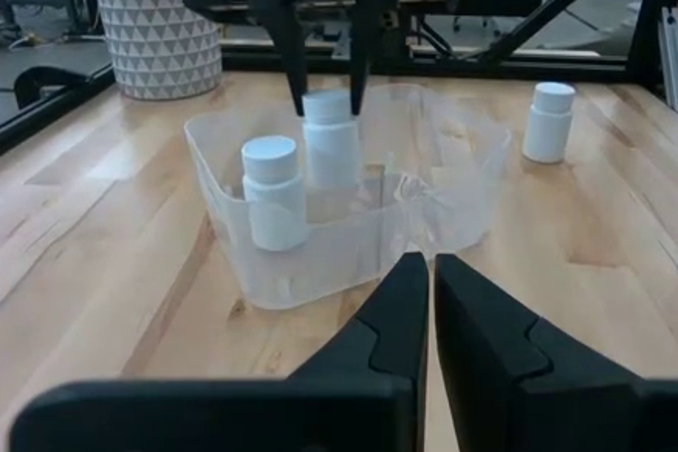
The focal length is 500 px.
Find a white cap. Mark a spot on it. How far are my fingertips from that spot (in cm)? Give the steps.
Where the fingertips would meet: pixel (431, 276), depth ≈ 11.0 cm
White cap: pixel (268, 152), depth ≈ 31.7 cm
Forward = object depth − fingertip depth = 31.7 − 11.0 = 20.7 cm
Right of the fingertips ≈ -8.4 cm
Down from the fingertips ≈ -4.2 cm
Straight-line distance = √(forward² + right² + down²) = √(20.7² + (-8.4)² + (-4.2)²) = 22.7 cm
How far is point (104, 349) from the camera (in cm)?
27.4
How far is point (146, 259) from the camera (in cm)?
34.3
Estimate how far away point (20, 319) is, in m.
0.29
